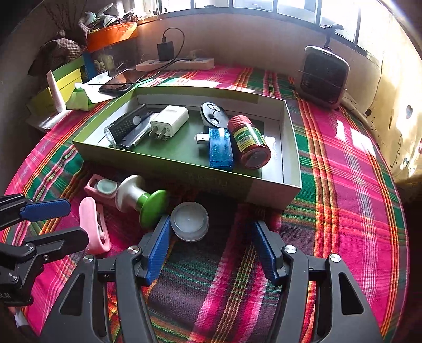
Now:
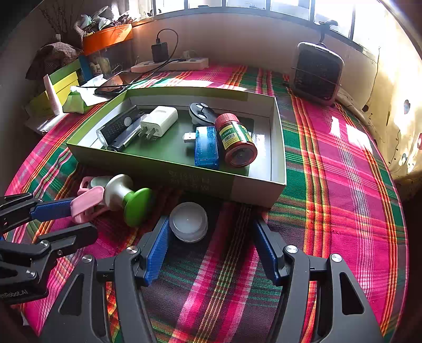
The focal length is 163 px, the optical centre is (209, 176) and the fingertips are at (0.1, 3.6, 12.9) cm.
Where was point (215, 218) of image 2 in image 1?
[231, 219]
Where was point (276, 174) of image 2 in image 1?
[289, 177]
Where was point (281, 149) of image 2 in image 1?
[294, 153]
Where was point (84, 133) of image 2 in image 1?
[90, 131]
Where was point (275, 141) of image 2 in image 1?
[286, 144]
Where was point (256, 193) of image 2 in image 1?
[272, 195]
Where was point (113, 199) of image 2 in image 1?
[126, 201]
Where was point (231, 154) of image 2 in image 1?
[247, 156]
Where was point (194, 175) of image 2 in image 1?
[209, 176]
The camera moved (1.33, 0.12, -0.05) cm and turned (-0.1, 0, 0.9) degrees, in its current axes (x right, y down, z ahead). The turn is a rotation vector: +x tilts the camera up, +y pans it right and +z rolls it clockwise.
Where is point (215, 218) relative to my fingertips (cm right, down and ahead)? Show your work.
In image 1: (231, 219)
Lens distortion: small
Corrected for the turn = (231, 219) rotated by (0.1, 0, -0.9) degrees = (232, 218)
Shift in x = 232 − 215 = 17 px
Pixels from centre = 232 − 209 = 23 px
Depth = (focal length × move right − pixels from centre × move ahead) / shift = (163 × 1.33 − 23 × (-0.05)) / 17 = (216.79 − (-1.15)) / 17 = 217.94 / 17 = 12.8 cm
Right of the camera = (x − centre x) × depth / focal length = (215 − 209) × 12.8 / 163 = 0.5 cm
Down from the camera = (y − centre y) × depth / focal length = (218 − 176) × 12.8 / 163 = 3.3 cm
Offset = (right, down, depth) − fingertips = (0.5, 3.3, 12.8) − (0.1, 3.6, 12.9) = (0.4, -0.3, -0.1) cm
Between the fingers? yes
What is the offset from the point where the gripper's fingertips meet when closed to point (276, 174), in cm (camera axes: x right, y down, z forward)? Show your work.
In image 1: (289, 177)
Lens distortion: too large to triangulate
Estimated depth ≈ 13.7 cm
Right of the camera ≈ 5.9 cm
Down from the camera ≈ -0.2 cm
Offset = (right, down, depth) − fingertips = (5.9, -0.2, 13.7) − (0.1, 3.6, 12.9) = (5.8, -3.8, 0.8) cm
Between the fingers? no
